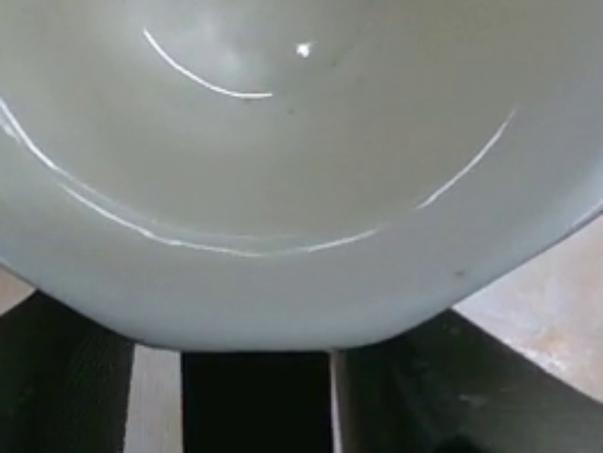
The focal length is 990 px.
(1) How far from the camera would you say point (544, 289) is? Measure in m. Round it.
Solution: Roughly 0.22 metres
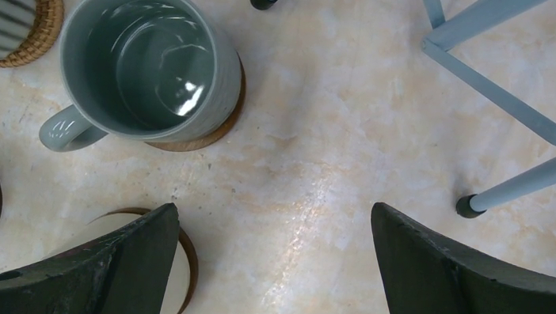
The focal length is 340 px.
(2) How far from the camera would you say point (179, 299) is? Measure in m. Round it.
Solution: Roughly 0.28 metres
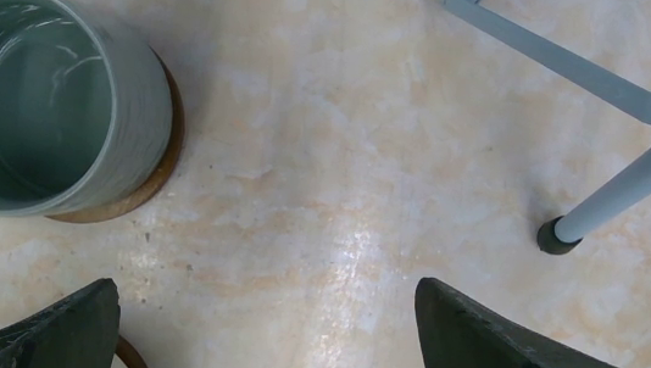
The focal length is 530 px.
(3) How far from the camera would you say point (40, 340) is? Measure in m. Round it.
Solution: Roughly 0.09 metres
